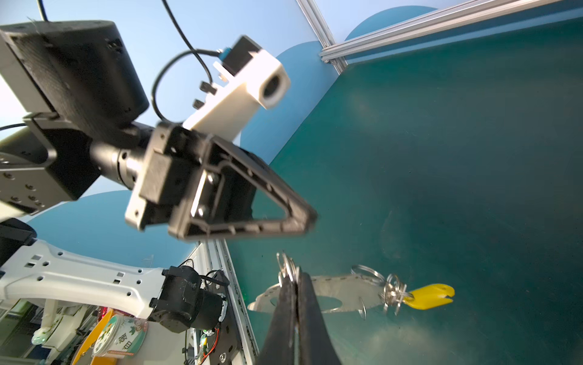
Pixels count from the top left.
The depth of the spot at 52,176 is 15.1 cm.
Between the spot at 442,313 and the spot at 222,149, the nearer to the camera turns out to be the spot at 222,149.
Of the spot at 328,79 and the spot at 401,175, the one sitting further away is the spot at 328,79.
